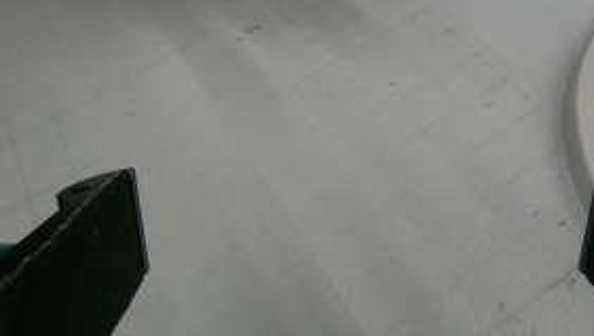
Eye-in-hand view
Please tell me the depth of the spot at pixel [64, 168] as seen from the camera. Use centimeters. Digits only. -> 22.2
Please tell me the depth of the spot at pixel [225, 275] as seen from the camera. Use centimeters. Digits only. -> 18.3
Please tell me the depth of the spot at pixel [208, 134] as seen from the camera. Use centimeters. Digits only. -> 21.8
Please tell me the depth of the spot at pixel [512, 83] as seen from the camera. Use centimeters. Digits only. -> 20.4
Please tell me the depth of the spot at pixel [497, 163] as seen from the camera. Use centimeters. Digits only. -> 18.7
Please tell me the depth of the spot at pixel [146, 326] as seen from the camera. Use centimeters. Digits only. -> 17.8
